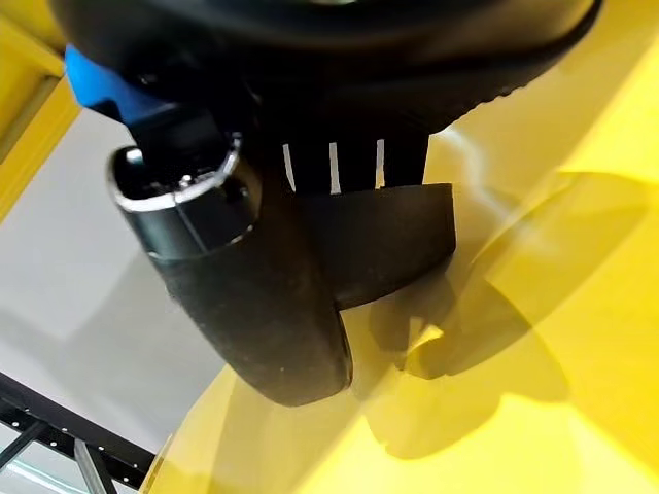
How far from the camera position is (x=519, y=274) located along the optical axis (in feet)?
0.30

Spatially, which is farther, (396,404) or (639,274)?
(396,404)

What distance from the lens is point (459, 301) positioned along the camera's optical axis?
0.10 m

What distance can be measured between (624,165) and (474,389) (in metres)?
0.07

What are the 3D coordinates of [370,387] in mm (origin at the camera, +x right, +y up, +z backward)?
(15, -48, -116)

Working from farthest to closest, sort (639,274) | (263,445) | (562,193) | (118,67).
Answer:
1. (263,445)
2. (562,193)
3. (639,274)
4. (118,67)

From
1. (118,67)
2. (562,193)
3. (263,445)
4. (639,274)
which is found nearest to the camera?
(118,67)

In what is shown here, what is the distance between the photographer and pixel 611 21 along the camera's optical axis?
133 millimetres

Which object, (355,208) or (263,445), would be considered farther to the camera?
(263,445)

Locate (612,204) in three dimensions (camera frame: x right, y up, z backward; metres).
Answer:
(0.075, 0.014, -0.082)

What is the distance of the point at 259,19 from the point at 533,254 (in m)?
0.09

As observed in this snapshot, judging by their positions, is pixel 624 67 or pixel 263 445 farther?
pixel 263 445

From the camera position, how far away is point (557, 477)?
56 millimetres

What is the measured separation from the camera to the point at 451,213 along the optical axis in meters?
0.10

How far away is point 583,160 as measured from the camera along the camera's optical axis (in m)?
0.10

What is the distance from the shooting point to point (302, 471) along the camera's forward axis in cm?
12.2

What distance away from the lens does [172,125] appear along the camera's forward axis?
0.160 feet

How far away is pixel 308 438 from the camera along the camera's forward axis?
131 mm

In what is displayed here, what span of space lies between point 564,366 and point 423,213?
0.159 feet

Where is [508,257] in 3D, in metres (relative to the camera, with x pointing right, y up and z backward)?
(0.057, 0.000, -0.099)

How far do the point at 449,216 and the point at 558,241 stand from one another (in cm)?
3.0
